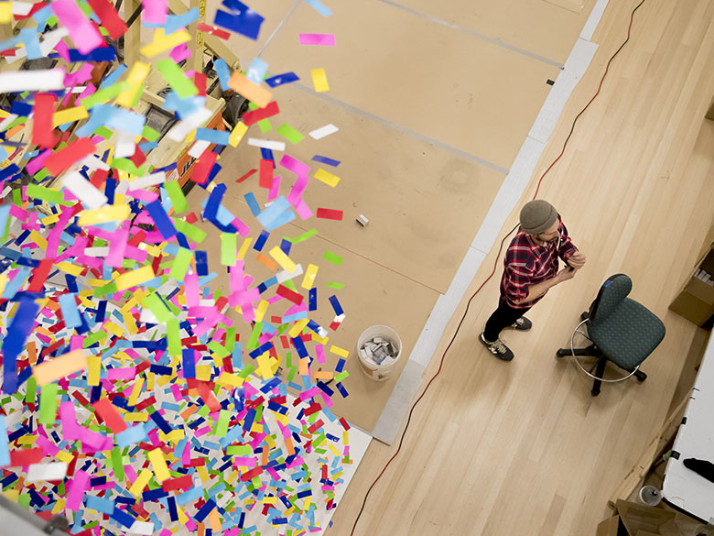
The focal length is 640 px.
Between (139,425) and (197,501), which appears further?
(197,501)

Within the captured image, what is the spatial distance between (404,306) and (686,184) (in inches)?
77.8

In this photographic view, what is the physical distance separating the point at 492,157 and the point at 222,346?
7.49 feet

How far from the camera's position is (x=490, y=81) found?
420 centimetres

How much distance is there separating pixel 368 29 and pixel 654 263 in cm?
230

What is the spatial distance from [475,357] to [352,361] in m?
0.68

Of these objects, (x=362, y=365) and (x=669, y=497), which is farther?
(x=362, y=365)

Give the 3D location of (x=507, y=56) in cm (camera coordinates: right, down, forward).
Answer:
(100, -140, 429)

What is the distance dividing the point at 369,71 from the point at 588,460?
2.62 metres

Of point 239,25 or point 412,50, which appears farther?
point 412,50

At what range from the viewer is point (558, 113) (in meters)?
4.17

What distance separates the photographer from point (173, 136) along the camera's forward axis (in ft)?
5.24

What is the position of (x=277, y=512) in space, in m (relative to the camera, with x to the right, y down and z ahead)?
(-0.36, 1.11, 2.91)

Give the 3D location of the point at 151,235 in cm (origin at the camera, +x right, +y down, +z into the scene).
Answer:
(-71, -11, 218)

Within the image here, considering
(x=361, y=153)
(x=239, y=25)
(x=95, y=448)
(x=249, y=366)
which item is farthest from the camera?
(x=361, y=153)

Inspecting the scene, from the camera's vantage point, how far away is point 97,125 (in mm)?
1523

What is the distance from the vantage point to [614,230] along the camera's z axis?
3874mm

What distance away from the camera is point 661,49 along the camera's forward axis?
4.46 metres

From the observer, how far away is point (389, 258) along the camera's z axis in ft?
11.9

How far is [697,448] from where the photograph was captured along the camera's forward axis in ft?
9.09

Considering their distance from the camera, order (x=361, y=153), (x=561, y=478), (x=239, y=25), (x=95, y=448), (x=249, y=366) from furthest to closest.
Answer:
(x=361, y=153) → (x=561, y=478) → (x=249, y=366) → (x=95, y=448) → (x=239, y=25)

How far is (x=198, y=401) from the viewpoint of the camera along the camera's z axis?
252 cm

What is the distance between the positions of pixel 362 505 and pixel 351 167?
74.5 inches
